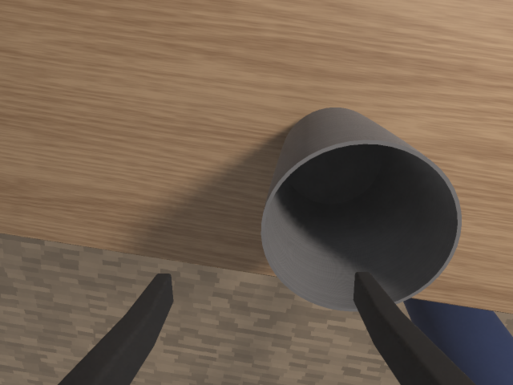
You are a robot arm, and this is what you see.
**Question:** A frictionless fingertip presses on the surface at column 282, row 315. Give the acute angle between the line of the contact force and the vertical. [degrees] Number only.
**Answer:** 0

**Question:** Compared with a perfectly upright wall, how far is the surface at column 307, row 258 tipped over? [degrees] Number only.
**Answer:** 3

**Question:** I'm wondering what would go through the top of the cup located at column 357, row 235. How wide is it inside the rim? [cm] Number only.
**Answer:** 6.6

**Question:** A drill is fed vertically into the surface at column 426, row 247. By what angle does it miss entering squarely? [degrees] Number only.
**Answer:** 88

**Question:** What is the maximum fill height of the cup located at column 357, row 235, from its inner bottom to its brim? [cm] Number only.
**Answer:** 8.6

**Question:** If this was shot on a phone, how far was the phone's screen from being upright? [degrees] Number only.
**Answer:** 66

